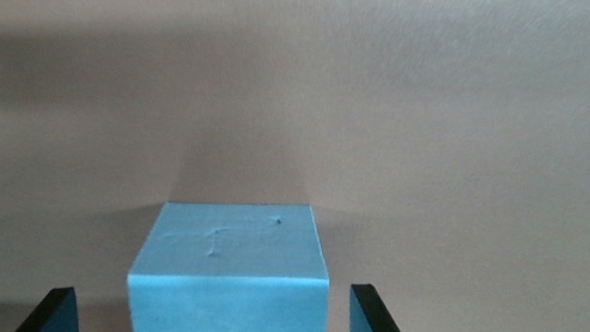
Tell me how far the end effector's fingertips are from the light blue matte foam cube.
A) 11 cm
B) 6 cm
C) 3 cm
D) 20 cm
C
